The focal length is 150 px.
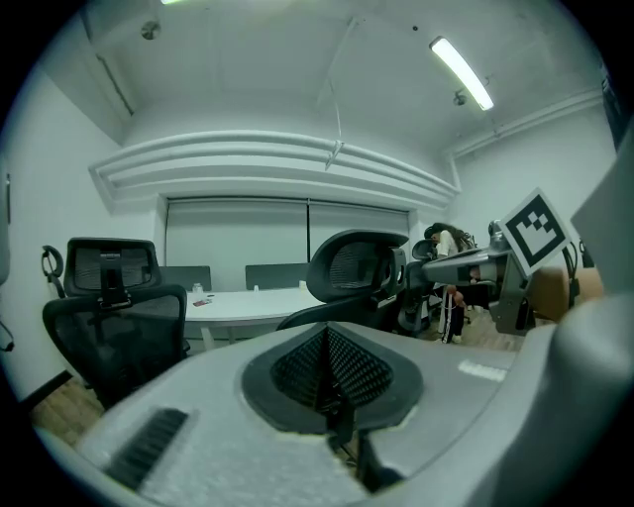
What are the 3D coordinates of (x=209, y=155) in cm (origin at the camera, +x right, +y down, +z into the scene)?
(-98.7, -86.7, 102.1)

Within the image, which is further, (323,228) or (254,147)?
(323,228)

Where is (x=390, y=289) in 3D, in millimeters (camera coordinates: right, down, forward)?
(167, 88, 327)

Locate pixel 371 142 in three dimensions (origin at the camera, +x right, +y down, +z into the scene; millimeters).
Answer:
(711, -1512, 1709)

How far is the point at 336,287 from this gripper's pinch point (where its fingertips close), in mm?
228

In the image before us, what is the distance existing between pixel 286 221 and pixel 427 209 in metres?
2.310

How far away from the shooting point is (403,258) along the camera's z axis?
341 millimetres

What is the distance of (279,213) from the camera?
1701 millimetres

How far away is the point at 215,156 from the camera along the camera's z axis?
118.0 cm

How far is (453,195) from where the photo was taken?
1920 mm

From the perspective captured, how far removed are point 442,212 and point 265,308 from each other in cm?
324.8

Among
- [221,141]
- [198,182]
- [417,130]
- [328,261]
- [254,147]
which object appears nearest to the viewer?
[328,261]

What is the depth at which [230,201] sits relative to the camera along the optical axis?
152.2cm

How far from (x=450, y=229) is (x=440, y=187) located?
1.065 m

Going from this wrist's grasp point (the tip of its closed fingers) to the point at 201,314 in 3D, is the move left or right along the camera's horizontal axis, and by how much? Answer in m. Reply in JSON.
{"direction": "left", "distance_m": 0.735}

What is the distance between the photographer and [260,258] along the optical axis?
163.3cm

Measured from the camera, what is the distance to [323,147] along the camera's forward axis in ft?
3.675

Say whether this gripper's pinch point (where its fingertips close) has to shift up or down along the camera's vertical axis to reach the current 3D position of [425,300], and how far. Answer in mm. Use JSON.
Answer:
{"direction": "down", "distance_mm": 381}

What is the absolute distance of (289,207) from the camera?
1736mm

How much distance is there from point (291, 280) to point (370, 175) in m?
1.573

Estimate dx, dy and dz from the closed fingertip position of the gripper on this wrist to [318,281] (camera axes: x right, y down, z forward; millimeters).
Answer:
(-11, 11, 215)

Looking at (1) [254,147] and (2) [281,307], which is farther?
(1) [254,147]

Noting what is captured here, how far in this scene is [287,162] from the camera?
55.63 inches

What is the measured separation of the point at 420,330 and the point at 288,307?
1208 mm

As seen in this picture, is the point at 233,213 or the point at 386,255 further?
the point at 233,213

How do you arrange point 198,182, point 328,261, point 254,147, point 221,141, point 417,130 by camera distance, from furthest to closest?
point 417,130, point 198,182, point 254,147, point 221,141, point 328,261

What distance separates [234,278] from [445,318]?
2391mm
